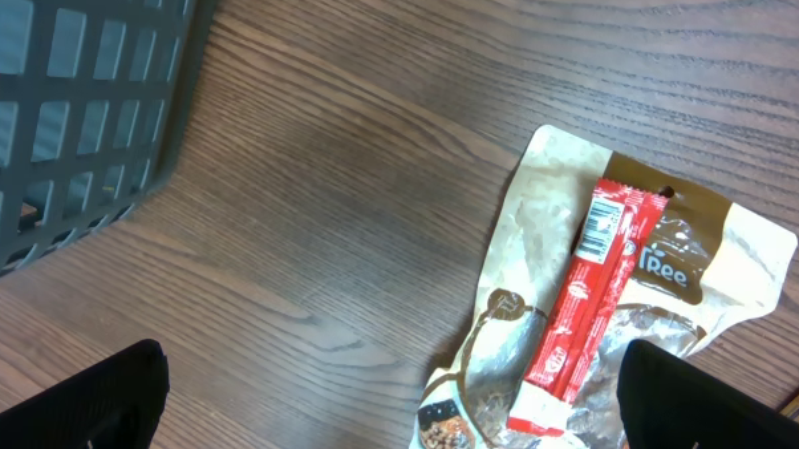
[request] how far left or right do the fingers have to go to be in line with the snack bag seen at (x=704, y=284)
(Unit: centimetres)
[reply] right by 17.1 centimetres
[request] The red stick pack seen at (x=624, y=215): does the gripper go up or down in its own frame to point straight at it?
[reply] down
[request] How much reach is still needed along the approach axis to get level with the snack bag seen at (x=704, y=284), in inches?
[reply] roughly 4.6 inches
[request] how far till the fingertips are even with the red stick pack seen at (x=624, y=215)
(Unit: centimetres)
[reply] roughly 12.3 centimetres
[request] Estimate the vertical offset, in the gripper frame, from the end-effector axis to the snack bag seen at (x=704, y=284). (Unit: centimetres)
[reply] down by 6.3 centimetres
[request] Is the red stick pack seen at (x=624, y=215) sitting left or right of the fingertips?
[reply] right
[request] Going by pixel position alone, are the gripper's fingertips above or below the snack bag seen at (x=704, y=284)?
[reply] below
